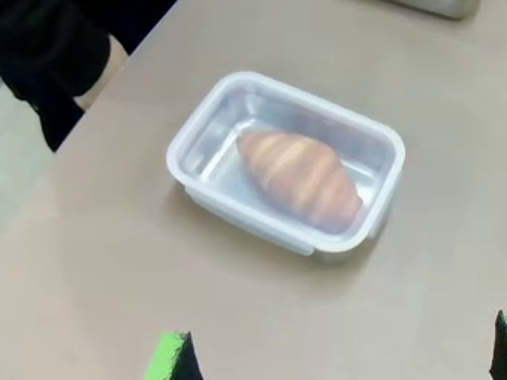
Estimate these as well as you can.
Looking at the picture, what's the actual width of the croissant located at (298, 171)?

7.0 cm

